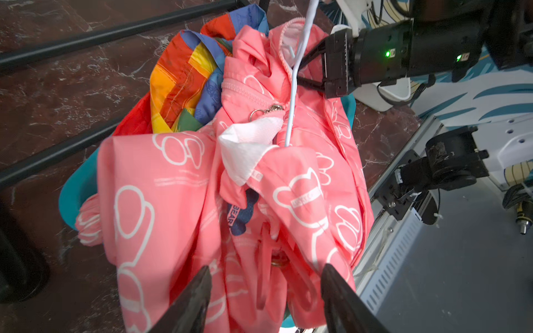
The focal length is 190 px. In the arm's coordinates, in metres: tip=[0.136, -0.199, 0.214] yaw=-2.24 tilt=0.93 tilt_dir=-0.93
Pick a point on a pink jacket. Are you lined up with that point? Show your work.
Pink jacket: at (161, 202)
Where the gripper would land if it went straight down: (221, 260)
Error right in the picture ≈ -0.058 m
Error up in the picture ≈ 0.035 m
Picture right, in the arm's axes = (cos(yaw), sin(yaw)) = (cos(-2.24), sin(-2.24)) = (-0.620, -0.784)
Picture up, in the arm's axes = (-sin(yaw), cos(yaw)) = (0.784, -0.620)
Move = error right × picture right + error up × picture up = -0.058 × (-0.620, -0.784) + 0.035 × (0.784, -0.620) = (0.063, 0.024) m
Target = tip + move = (0.136, -0.199) + (0.063, 0.024) = (0.199, -0.175) m
Distance to move = √(0.063² + 0.024²) = 0.067 m
Lined up (within 0.02 m)? 0.067 ≥ 0.02, so no
